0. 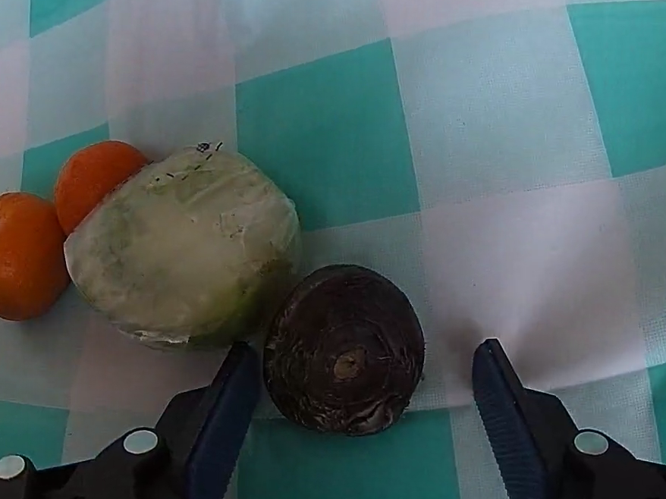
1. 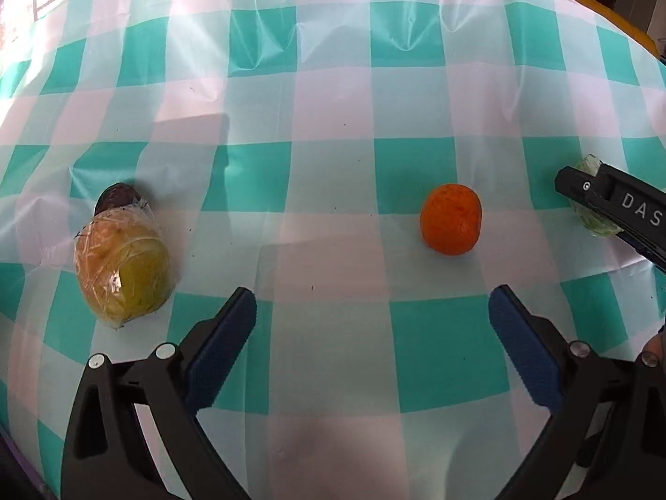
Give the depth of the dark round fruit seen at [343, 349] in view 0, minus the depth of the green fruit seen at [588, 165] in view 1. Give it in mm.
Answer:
-53 millimeters.
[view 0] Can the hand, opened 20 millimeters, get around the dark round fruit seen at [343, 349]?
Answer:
No.
